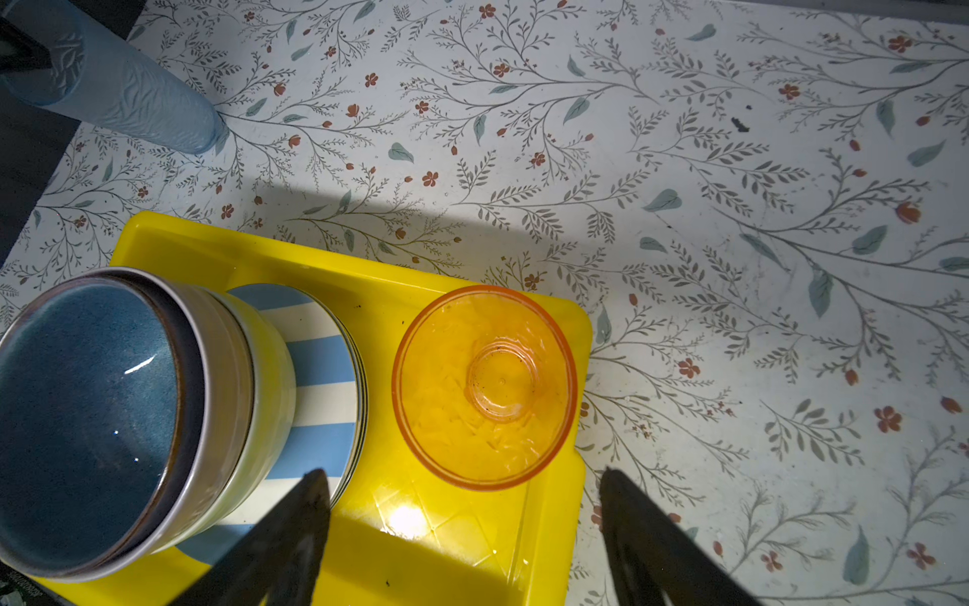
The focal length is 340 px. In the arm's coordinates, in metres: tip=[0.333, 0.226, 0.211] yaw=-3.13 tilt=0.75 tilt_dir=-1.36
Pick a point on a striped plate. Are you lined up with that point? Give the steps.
Striped plate: pixel (324, 443)
Where the gripper would land if it went straight down: (505, 427)
Gap right in the image ≈ -0.134 m
Gap up in the image ≈ -0.008 m
Image right, in the arm's axes = (cos(yaw), sin(yaw)) = (cos(-3.13), sin(-3.13)) = (-1.000, -0.012)
Image up, in the arm's axes = (-sin(yaw), cos(yaw)) = (0.012, -1.000)
Move = gap right × image right + gap up × image up = -0.134 × (-1.000, -0.012) + (-0.008) × (0.012, -1.000) = (0.134, 0.010) m
Target = tip + move = (0.333, 0.226) + (0.134, 0.010) = (0.467, 0.236) m
Distance to move = √(0.134² + 0.010²) = 0.134 m
Lined up (within 0.02 m)? 0.134 ≥ 0.02, so no
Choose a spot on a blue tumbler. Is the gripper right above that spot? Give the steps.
Blue tumbler: pixel (102, 85)
Where the gripper would land if it went straight down: (505, 427)
Gap right in the image ≈ -0.340 m
Gap up in the image ≈ 0.273 m
Image right, in the arm's axes = (cos(yaw), sin(yaw)) = (cos(-3.13), sin(-3.13)) = (-1.000, -0.012)
Image up, in the arm's axes = (-sin(yaw), cos(yaw)) = (0.012, -1.000)
Move = gap right × image right + gap up × image up = -0.340 × (-1.000, -0.012) + 0.273 × (0.012, -1.000) = (0.343, -0.269) m
Target = tip + move = (0.333, 0.226) + (0.343, -0.269) = (0.676, -0.043) m
Distance to move = √(0.343² + (-0.269)²) = 0.436 m
Lined up (within 0.02 m)? 0.436 ≥ 0.02, so no
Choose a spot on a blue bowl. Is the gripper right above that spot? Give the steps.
Blue bowl: pixel (102, 388)
Where the gripper would land if it went straight down: (505, 427)
Gap right in the image ≈ -0.265 m
Gap up in the image ≈ 0.029 m
Image right, in the arm's axes = (cos(yaw), sin(yaw)) = (cos(-3.13), sin(-3.13)) = (-1.000, -0.012)
Image up, in the arm's axes = (-sin(yaw), cos(yaw)) = (0.012, -1.000)
Move = gap right × image right + gap up × image up = -0.265 × (-1.000, -0.012) + 0.029 × (0.012, -1.000) = (0.265, -0.026) m
Target = tip + move = (0.333, 0.226) + (0.265, -0.026) = (0.598, 0.200) m
Distance to move = √(0.265² + (-0.026)²) = 0.266 m
Lined up (within 0.02 m)? 0.266 ≥ 0.02, so no
